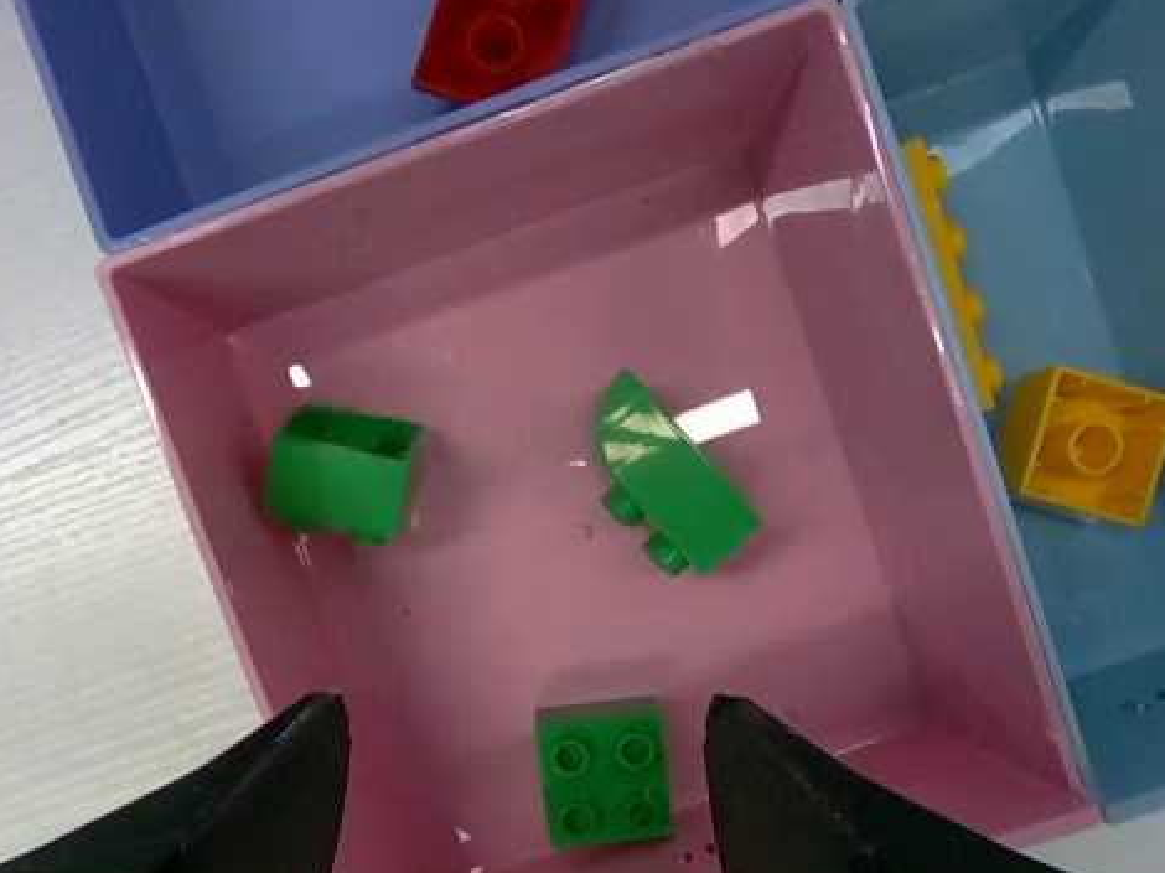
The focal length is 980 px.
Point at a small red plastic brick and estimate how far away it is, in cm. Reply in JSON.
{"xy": [494, 40], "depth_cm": 22.8}
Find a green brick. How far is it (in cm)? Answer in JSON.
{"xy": [606, 752], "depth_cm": 23.9}
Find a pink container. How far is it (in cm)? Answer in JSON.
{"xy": [687, 219], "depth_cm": 24.8}
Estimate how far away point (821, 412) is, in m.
0.25
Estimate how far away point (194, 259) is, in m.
0.19
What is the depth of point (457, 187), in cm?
20.3
